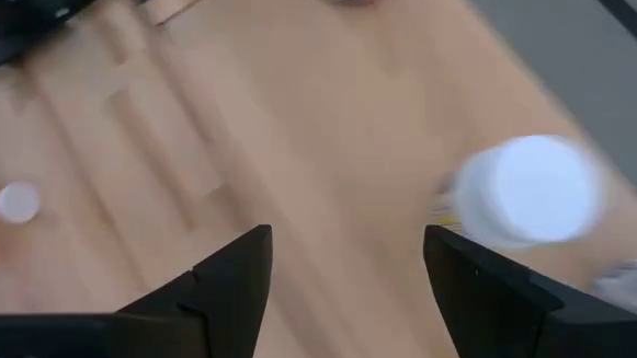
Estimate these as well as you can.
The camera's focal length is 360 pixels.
I'm trying to tell which is farther from the camera, pixel (429,27) or pixel (511,209).

Pixel (429,27)

I'm trying to tell which is farther from the camera, pixel (140,74) or pixel (622,208).

Pixel (140,74)

I'm trying to tell which is farther from the camera, pixel (256,298) or pixel (256,33).

Pixel (256,33)

Give me the depth of pixel (316,239). A rough figure will do. Don't use digits.

Nine inches

What distance separates pixel (140,74) from pixel (511,209)? A rough figure will do. Don't use digits.

Seventeen inches

